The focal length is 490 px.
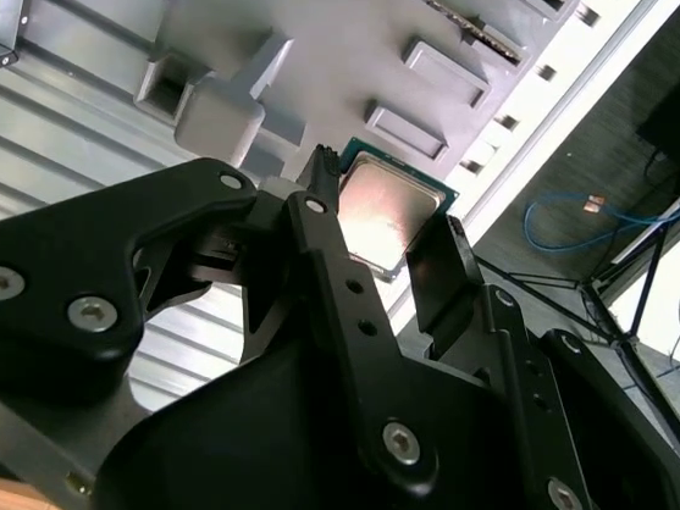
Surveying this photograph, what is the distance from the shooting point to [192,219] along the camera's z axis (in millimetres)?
94

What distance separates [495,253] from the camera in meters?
1.422

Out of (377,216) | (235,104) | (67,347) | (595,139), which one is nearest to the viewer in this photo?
(67,347)

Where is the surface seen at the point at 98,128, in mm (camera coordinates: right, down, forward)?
(-175, -92, 347)

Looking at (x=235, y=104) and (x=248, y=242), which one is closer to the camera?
(x=248, y=242)

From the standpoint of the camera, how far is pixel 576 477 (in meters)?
0.075

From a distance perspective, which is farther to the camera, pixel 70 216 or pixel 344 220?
pixel 344 220

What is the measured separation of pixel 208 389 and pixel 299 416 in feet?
0.044

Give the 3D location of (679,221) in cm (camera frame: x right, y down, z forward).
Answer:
(85.0, -8.4, 118.5)

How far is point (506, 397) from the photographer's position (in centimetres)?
8.7

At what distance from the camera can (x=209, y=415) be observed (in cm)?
6.4

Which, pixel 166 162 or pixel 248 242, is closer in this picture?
pixel 248 242

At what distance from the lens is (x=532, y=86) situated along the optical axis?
1.049 feet

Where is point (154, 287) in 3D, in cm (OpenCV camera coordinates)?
(-3.8, 0.7, 9.9)

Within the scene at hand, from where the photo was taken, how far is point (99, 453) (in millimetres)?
63

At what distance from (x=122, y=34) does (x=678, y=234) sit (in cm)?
134.4

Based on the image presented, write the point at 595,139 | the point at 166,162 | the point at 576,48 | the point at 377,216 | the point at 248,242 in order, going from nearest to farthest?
the point at 248,242, the point at 377,216, the point at 576,48, the point at 166,162, the point at 595,139

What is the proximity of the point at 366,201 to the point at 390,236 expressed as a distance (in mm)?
15

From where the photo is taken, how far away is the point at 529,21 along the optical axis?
0.955ft

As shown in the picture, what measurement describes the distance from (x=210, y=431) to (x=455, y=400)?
0.143 feet

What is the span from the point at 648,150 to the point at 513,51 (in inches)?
46.39

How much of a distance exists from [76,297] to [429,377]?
0.193 ft

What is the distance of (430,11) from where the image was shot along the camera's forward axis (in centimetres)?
29.0
